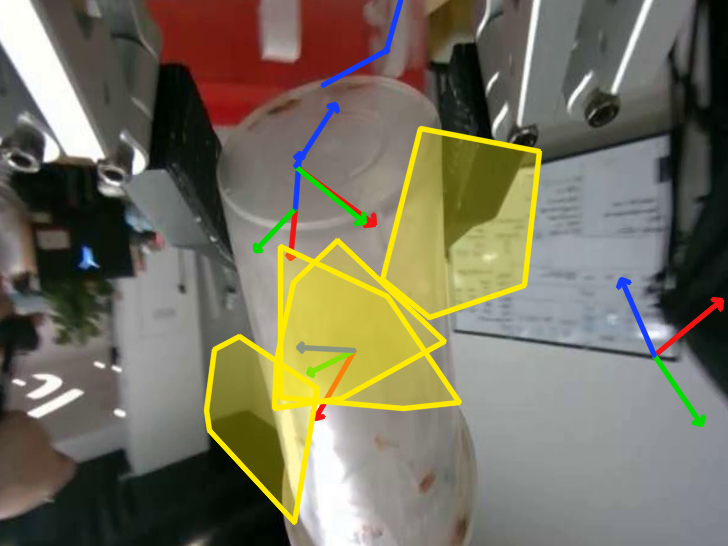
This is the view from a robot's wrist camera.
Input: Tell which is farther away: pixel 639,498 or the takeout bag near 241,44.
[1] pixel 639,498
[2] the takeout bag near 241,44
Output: 1
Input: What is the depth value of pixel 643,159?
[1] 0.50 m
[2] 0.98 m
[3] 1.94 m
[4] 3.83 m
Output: 3
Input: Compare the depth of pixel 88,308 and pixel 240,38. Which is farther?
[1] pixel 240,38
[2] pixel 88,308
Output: 2
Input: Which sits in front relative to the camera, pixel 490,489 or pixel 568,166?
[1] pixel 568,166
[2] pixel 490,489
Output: 1
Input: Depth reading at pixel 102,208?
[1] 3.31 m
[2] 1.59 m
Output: 2
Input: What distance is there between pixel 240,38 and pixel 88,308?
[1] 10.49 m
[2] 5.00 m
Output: 2
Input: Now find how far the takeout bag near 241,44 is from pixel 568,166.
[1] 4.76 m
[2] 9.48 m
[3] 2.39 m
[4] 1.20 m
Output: 3
